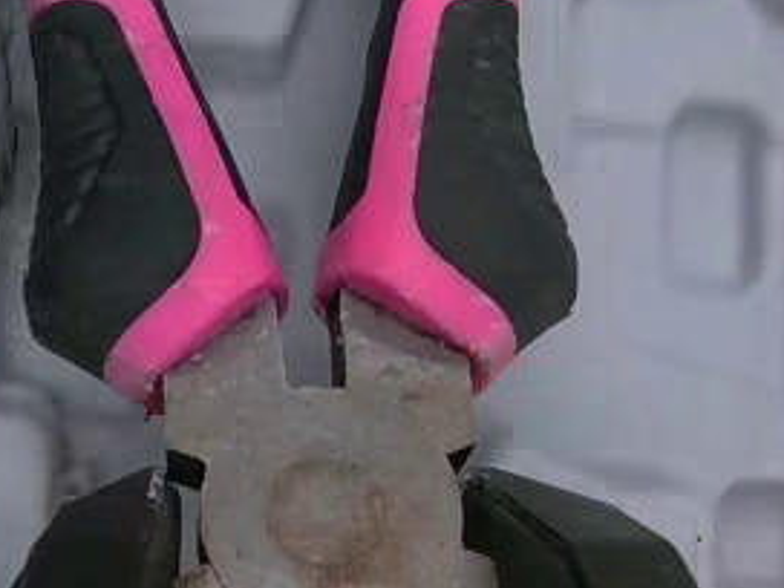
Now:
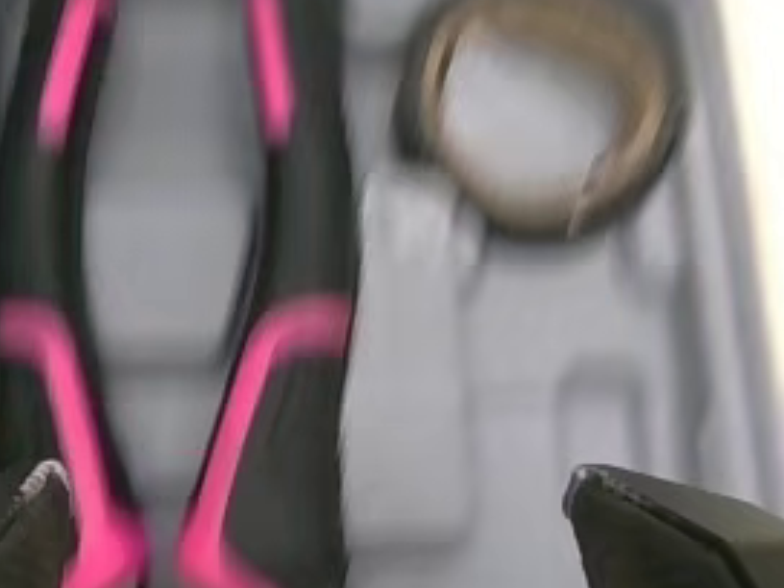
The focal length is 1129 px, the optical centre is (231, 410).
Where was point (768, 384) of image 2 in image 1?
out of view
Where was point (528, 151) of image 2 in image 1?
out of view
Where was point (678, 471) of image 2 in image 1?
out of view
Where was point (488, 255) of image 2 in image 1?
out of view
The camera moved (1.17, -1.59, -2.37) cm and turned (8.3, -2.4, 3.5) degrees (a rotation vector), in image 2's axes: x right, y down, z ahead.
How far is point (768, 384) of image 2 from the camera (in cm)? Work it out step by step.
In image 1: out of view, so can't triangulate
Estimated depth ≈ 15.6 cm
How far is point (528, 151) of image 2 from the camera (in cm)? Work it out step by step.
In image 1: out of view, so can't triangulate
Estimated depth ≈ 17.2 cm
